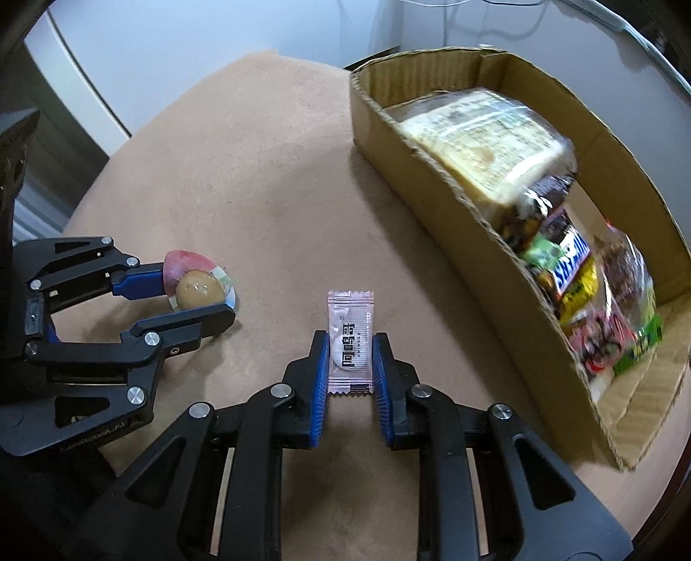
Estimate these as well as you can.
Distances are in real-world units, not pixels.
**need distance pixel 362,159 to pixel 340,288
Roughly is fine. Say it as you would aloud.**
eight centimetres

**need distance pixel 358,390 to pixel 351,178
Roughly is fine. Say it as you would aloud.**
eleven centimetres

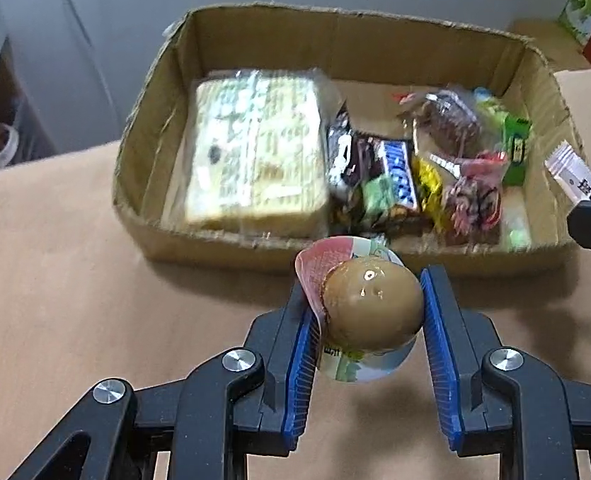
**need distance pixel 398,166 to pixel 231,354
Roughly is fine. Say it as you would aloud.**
twenty centimetres

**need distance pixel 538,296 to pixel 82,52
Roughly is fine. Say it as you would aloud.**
seventy-three centimetres

